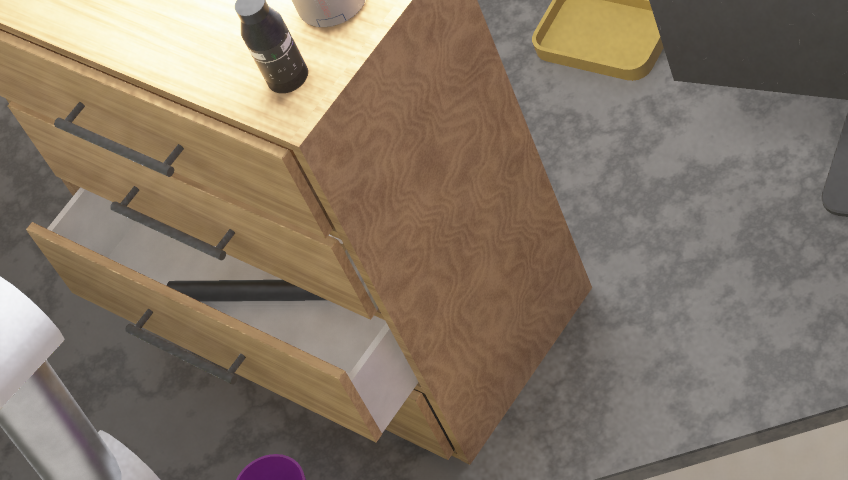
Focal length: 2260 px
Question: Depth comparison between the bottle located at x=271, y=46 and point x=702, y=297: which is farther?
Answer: point x=702, y=297

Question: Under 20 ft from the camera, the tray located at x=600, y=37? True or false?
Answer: True

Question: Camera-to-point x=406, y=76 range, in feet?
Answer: About 7.4 ft from the camera.

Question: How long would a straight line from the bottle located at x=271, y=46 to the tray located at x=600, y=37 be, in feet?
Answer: It comes to 2.9 ft.

